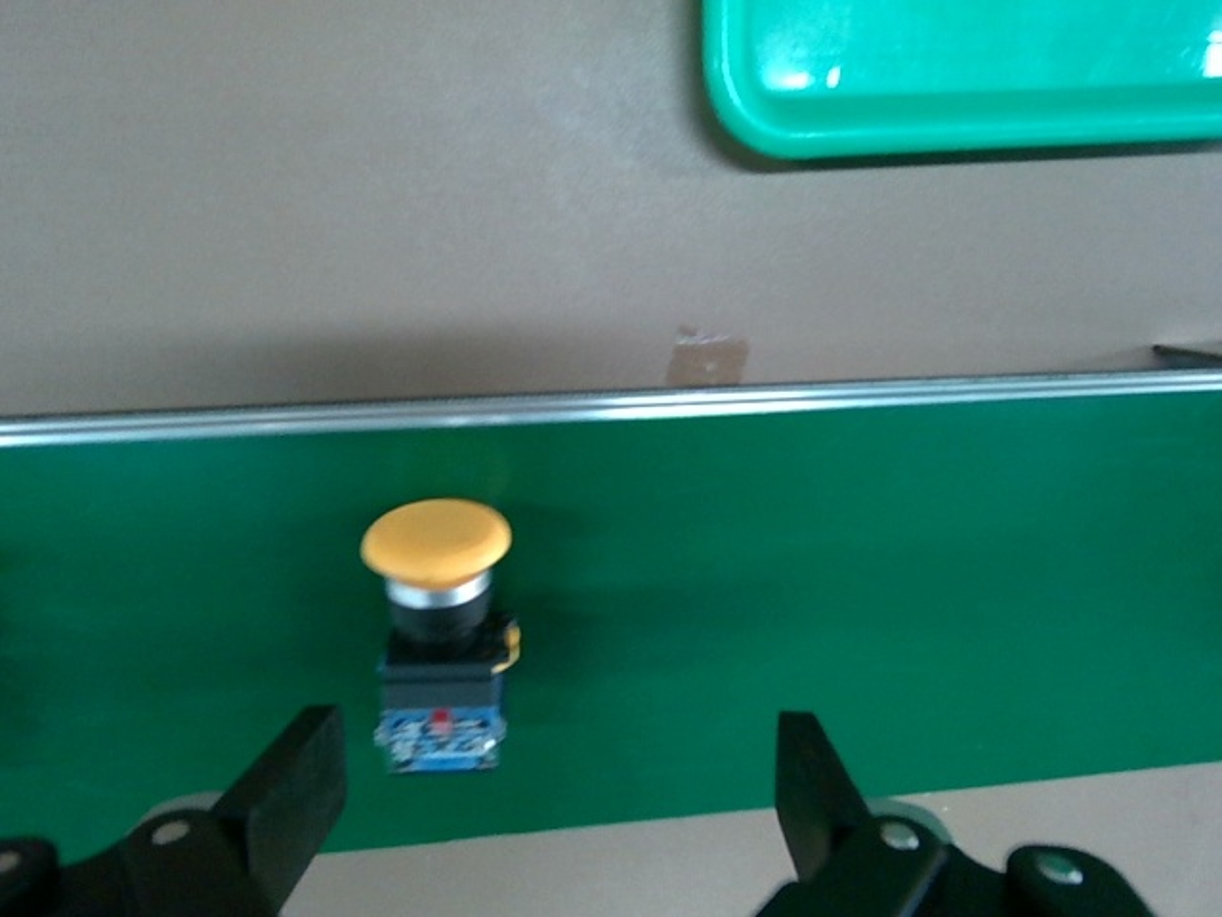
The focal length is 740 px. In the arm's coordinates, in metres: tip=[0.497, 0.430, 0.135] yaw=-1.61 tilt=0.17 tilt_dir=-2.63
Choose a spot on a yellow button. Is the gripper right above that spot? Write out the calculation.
Yellow button: at (434, 545)
Going straight down, the gripper lands at: (558, 594)
Error right in the image ≈ -0.033 m
Error up in the image ≈ 0.027 m
Image right, in the arm's axes = (cos(yaw), sin(yaw)) = (cos(-1.61), sin(-1.61)) = (-0.039, -0.999)
Image up, in the arm's axes = (-sin(yaw), cos(yaw)) = (0.999, -0.039)
Move = error right × image right + error up × image up = -0.033 × (-0.039, -0.999) + 0.027 × (0.999, -0.039) = (0.028, 0.032) m
New position = tip + move = (0.497, 0.430) + (0.028, 0.032) = (0.525, 0.462) m
Distance to move = √(0.028² + 0.032²) = 0.043 m
Lined up (within 0.02 m)? 0.043 ≥ 0.02, so no
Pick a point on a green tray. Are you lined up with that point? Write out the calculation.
Green tray: at (812, 77)
Going straight down, the gripper lands at: (558, 594)
Error right in the image ≈ 0.096 m
Error up in the image ≈ 0.163 m
Image right, in the arm's axes = (cos(yaw), sin(yaw)) = (cos(-1.61), sin(-1.61)) = (-0.039, -0.999)
Image up, in the arm's axes = (-sin(yaw), cos(yaw)) = (0.999, -0.039)
Move = error right × image right + error up × image up = 0.096 × (-0.039, -0.999) + 0.163 × (0.999, -0.039) = (0.159, -0.102) m
New position = tip + move = (0.497, 0.430) + (0.159, -0.102) = (0.656, 0.328) m
Distance to move = √(0.159² + (-0.102)²) = 0.189 m
Lined up (within 0.02 m)? 0.189 ≥ 0.02, so no
